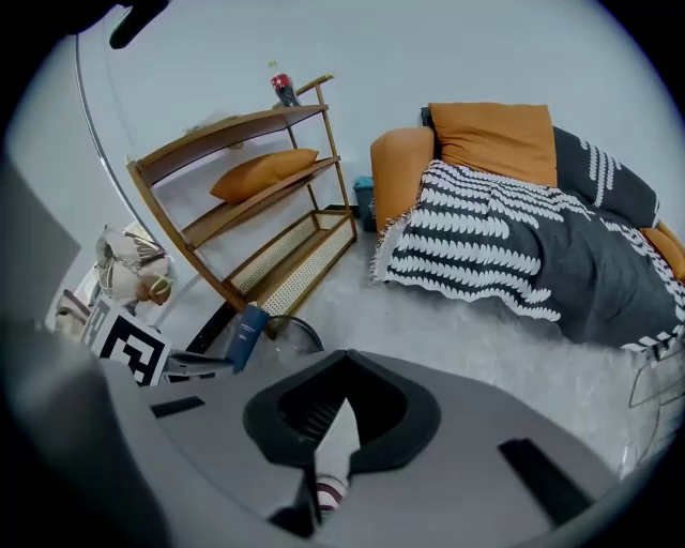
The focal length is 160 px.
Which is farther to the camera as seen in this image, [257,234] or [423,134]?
[257,234]

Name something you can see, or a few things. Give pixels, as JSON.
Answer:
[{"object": "striped blanket", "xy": [503, 231]}]

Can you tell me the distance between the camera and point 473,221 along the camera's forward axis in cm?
29.5

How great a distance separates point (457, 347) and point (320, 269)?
615mm

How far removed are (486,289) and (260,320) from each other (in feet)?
1.713

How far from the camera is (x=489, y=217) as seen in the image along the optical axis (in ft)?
0.917

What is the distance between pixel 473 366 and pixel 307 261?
0.696 meters

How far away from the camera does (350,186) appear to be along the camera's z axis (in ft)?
3.334

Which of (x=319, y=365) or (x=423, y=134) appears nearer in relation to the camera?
(x=319, y=365)

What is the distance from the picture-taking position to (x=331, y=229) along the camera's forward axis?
0.704 meters

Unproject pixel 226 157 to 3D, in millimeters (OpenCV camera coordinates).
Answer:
(-500, -480, 493)

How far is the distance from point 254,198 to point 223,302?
544 millimetres

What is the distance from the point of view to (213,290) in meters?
0.599

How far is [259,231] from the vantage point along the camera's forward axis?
2.420 feet

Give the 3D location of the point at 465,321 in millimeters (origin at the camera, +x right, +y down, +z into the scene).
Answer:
(424, 173, 496)

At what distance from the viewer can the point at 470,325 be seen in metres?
0.480

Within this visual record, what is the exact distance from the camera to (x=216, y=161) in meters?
0.467

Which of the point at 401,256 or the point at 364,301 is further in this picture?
the point at 364,301
